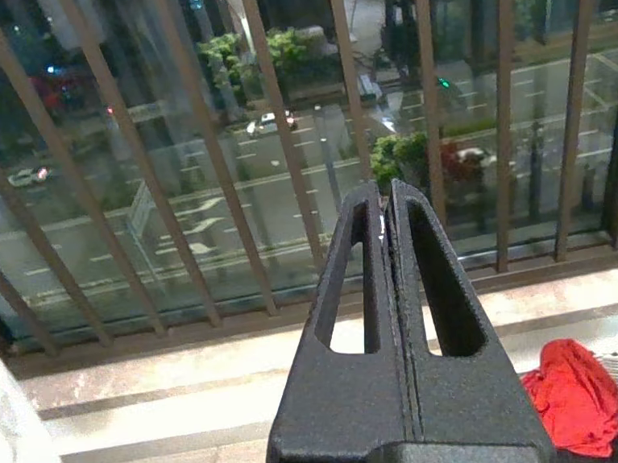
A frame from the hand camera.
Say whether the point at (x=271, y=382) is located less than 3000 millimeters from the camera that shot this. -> Yes.
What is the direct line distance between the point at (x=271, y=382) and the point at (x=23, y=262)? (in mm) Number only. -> 616
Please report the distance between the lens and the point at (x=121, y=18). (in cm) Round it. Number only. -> 88
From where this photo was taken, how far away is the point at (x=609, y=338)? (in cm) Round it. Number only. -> 119
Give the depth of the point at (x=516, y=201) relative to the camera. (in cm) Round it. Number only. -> 110
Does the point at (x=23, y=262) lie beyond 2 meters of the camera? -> No.
